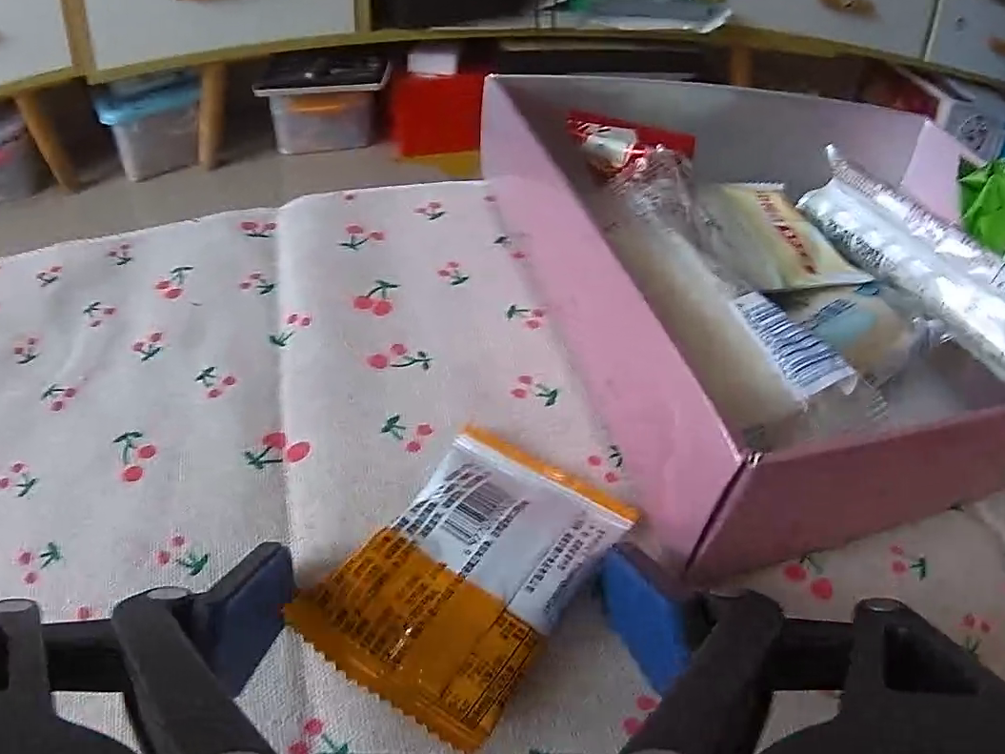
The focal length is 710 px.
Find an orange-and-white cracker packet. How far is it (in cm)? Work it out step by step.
Pixel: (439, 612)
Endpoints: (391, 524), (549, 633)
Size in pixels = √((549 - 391)² + (633 - 524)²) = 192 px
True size ≈ 4.1 cm
Distance from the camera = focal length · true size / size in pixels = 710 · 4.1 / 192 = 15.2 cm
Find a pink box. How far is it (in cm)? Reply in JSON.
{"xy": [725, 508], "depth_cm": 13.3}
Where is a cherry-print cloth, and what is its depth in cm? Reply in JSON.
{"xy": [69, 426], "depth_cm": 19.1}
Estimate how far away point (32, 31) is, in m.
0.741
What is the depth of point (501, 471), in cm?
16.3
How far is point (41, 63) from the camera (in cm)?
77.8
